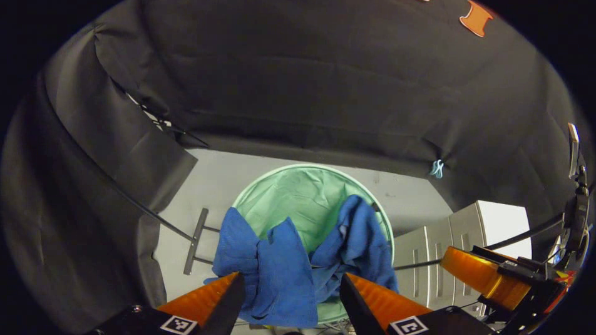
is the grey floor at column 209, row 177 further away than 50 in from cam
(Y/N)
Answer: N
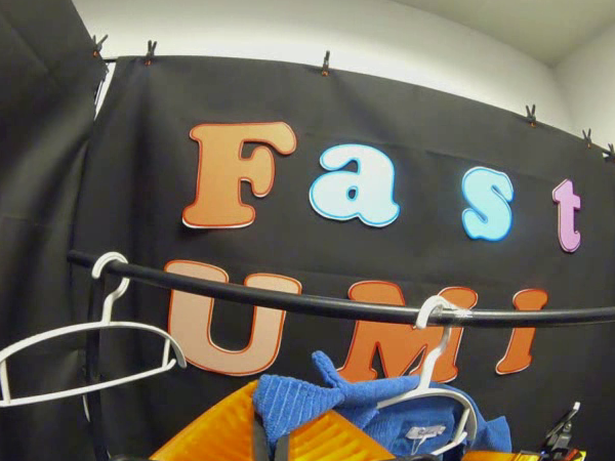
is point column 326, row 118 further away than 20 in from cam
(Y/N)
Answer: Y
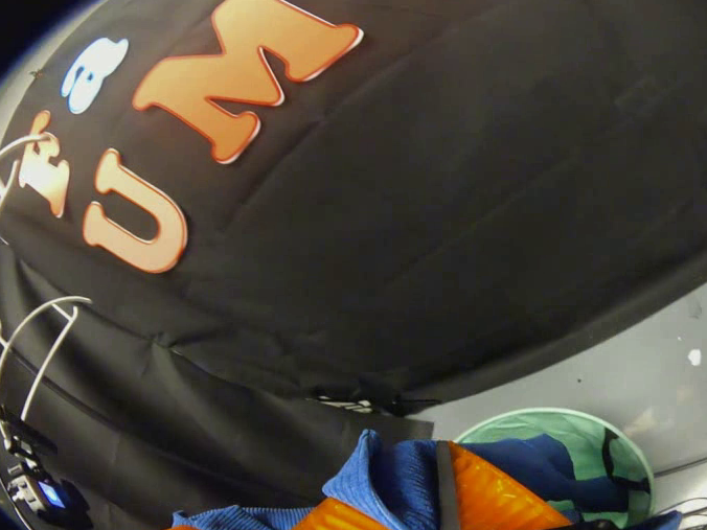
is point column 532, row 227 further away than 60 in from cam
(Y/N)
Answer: N
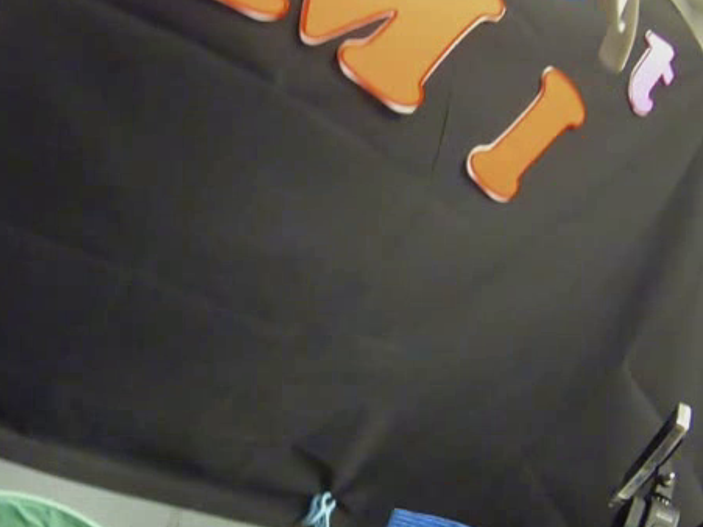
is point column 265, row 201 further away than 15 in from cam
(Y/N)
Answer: Y
